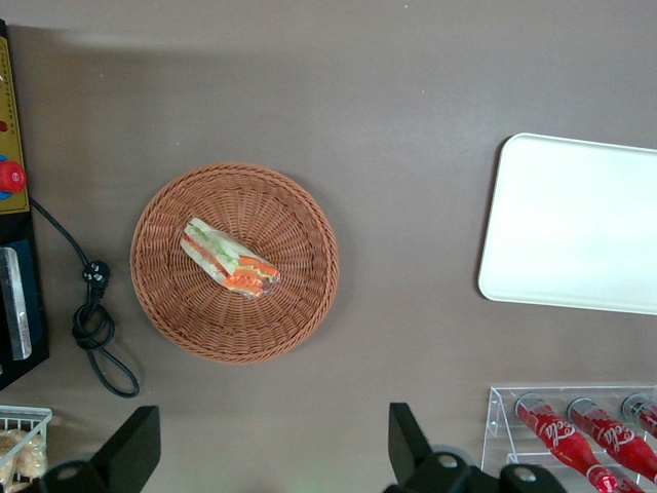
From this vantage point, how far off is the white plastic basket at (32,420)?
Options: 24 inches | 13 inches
24 inches
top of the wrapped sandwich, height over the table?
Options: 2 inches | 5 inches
5 inches
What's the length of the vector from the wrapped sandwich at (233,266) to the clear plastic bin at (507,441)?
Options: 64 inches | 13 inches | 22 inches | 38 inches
22 inches
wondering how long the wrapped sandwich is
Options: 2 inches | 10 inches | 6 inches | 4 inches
6 inches
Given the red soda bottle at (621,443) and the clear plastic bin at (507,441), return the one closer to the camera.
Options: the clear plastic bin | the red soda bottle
the red soda bottle
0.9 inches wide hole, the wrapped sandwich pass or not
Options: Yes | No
No
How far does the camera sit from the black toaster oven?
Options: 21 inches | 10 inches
21 inches
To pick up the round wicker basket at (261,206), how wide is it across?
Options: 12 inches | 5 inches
12 inches
